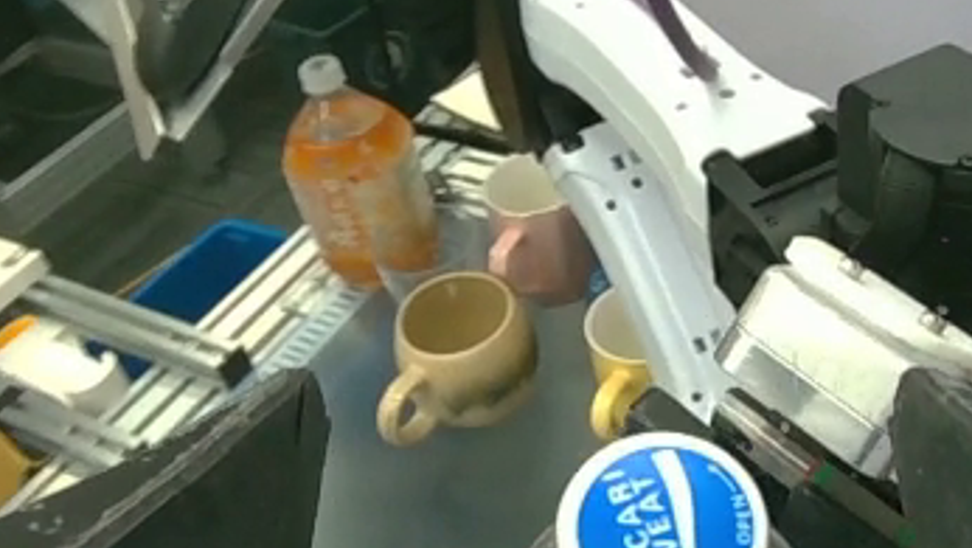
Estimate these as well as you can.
- the cap located at <661, 518> depth value: 15 cm
